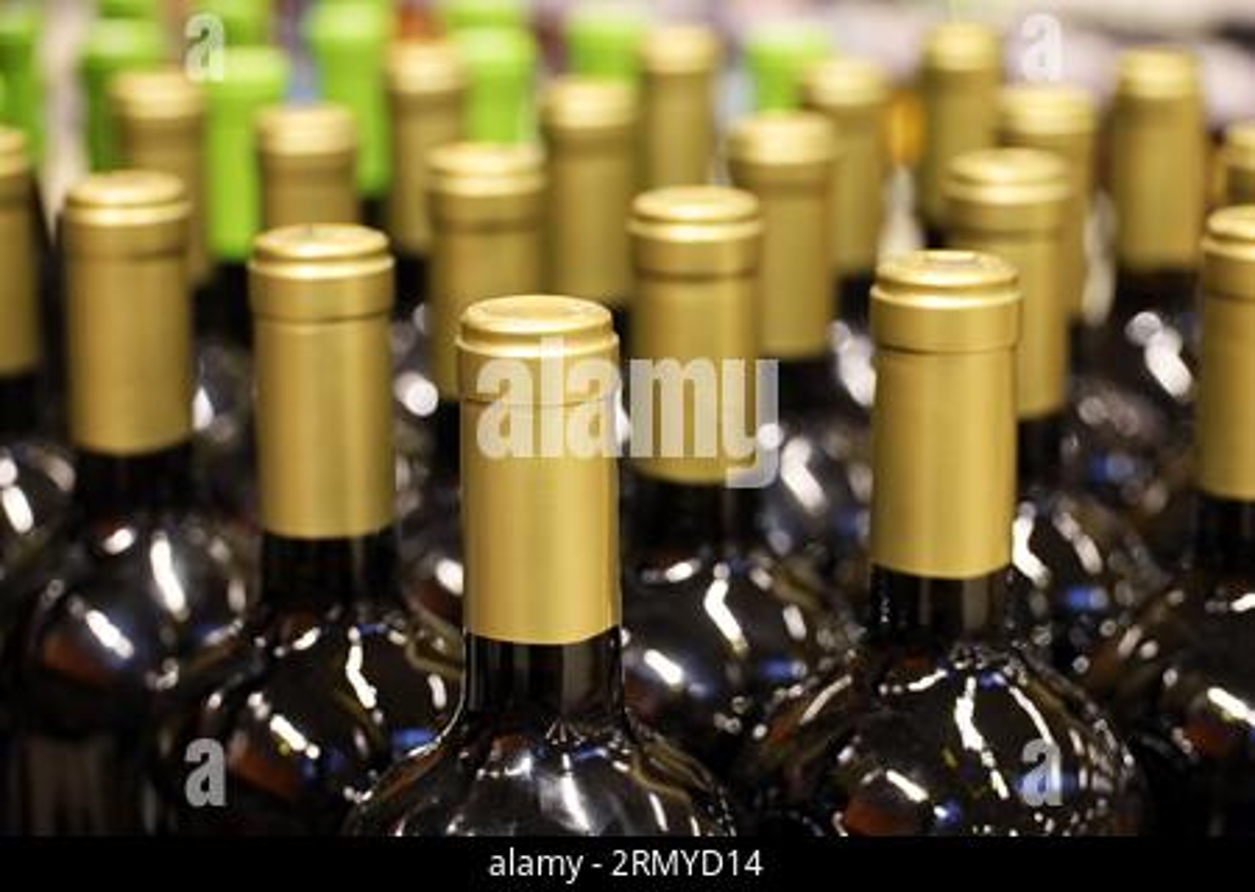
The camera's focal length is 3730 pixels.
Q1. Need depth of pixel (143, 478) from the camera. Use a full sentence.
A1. The depth of pixel (143, 478) is 837 mm.

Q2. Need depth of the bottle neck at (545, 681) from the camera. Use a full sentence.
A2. The depth of the bottle neck at (545, 681) is 709 mm.

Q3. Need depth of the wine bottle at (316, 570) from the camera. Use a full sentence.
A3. The depth of the wine bottle at (316, 570) is 777 mm.

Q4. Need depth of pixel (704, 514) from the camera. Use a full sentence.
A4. The depth of pixel (704, 514) is 820 mm.

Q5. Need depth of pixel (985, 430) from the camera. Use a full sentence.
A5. The depth of pixel (985, 430) is 706 mm.

